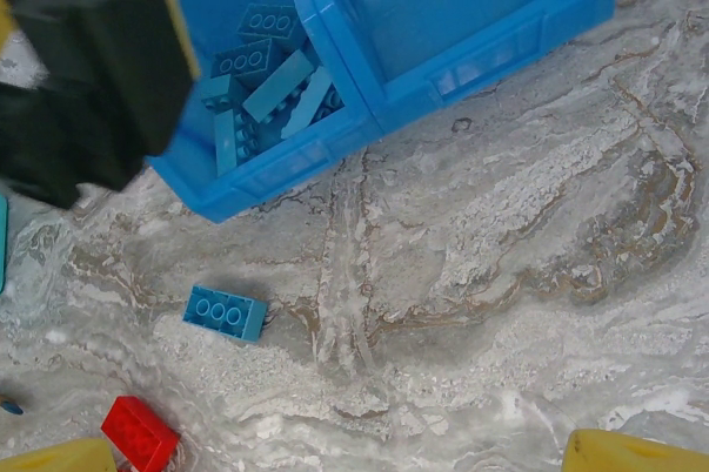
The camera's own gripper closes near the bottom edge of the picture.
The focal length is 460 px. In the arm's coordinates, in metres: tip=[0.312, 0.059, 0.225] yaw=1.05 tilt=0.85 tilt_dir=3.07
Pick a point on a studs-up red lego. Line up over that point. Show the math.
Studs-up red lego: pixel (133, 427)
Going straight down, the gripper lands at: (494, 431)
Error right in the picture ~ -0.273 m
Error up in the picture ~ 0.006 m
Picture right, in the arm's axes = (cos(yaw), sin(yaw)) = (cos(1.05), sin(1.05)) = (0.498, 0.867)
Picture up, in the arm's axes = (-sin(yaw), cos(yaw)) = (-0.867, 0.498)
Move = error right * picture right + error up * picture up = -0.273 * (0.498, 0.867) + 0.006 * (-0.867, 0.498) = (-0.141, -0.234) m
Goal = tip + move = (0.312, 0.059) + (-0.141, -0.234) = (0.171, -0.175) m
Length of the move = sqrt((-0.141)**2 + (-0.234)**2) = 0.273 m
Lined up before moving (within 0.02 m)? 0.273 >= 0.02, so no
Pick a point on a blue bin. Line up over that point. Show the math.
Blue bin: pixel (401, 59)
Going straight down, the gripper lands at: (494, 431)
Error right in the picture ~ -0.034 m
Error up in the picture ~ 0.278 m
Picture right, in the arm's axes = (cos(yaw), sin(yaw)) = (cos(1.05), sin(1.05)) = (0.498, 0.867)
Picture up, in the arm's axes = (-sin(yaw), cos(yaw)) = (-0.867, 0.498)
Move = error right * picture right + error up * picture up = -0.034 * (0.498, 0.867) + 0.278 * (-0.867, 0.498) = (-0.258, 0.109) m
Goal = tip + move = (0.312, 0.059) + (-0.258, 0.109) = (0.054, 0.168) m
Length of the move = sqrt((-0.258)**2 + 0.109**2) = 0.280 m
Lined up before moving (within 0.02 m)? 0.280 >= 0.02, so no
